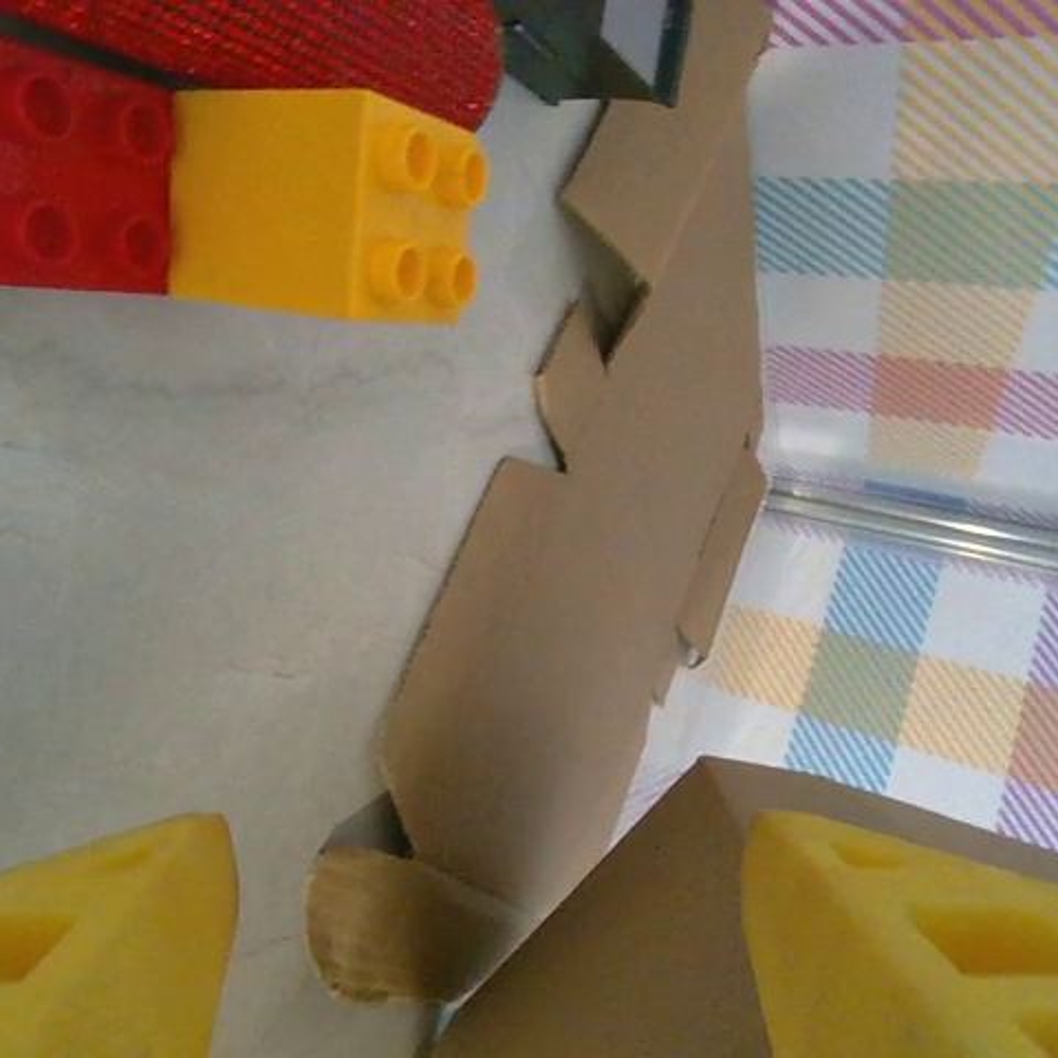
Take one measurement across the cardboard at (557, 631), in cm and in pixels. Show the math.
Real size ≈ 45.9 cm
Endpoints: (422, 998), (744, 125)
Apparent size = √((744 − 422)² + (998 − 125)²) = 930 px
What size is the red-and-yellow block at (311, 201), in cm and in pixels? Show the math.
Real size ≈ 4.8 cm
Endpoints: (173, 194), (470, 211)
Apparent size = √((470 − 173)² + (211 − 194)²) = 297 px
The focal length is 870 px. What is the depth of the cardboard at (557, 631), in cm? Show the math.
Distance from the camera = focal length × real size / apparent size = 870 × 45.9 / 930 = 42.9 cm
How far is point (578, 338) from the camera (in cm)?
33.6
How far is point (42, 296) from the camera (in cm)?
14.4
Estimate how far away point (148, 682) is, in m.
0.185
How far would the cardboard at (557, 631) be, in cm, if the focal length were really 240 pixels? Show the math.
Distance from the camera = focal length × real size / apparent size = 240 × 45.9 / 930 = 11.8 cm
